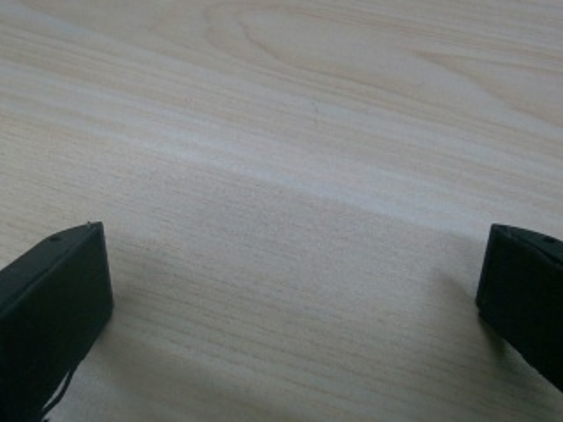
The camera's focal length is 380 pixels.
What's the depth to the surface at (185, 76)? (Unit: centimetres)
13.5cm
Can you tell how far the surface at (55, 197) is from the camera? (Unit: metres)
0.110m
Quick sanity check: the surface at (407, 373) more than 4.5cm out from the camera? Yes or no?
yes
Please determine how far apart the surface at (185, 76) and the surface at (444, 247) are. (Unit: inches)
4.0in
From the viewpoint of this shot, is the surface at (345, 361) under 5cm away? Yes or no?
no
